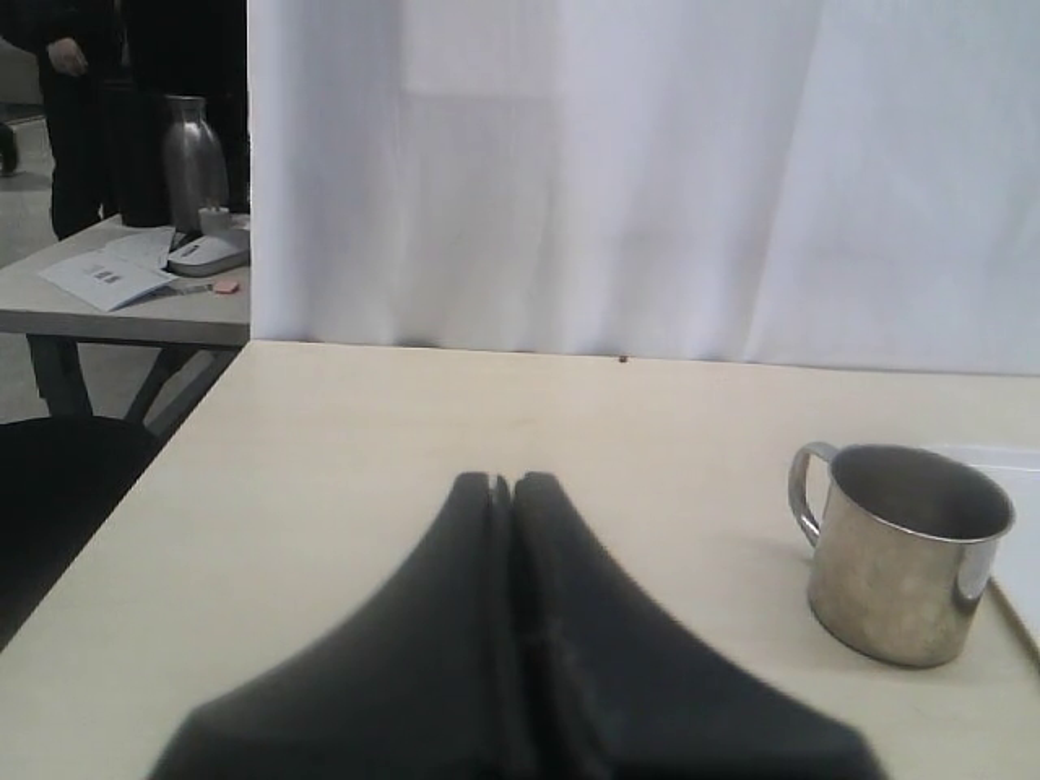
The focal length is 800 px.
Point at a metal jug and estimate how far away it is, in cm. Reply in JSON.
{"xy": [192, 163], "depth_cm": 94.9}
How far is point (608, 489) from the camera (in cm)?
52.5
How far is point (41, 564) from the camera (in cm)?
46.9
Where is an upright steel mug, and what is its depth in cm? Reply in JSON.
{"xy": [902, 553], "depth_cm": 37.5}
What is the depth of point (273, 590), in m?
0.42
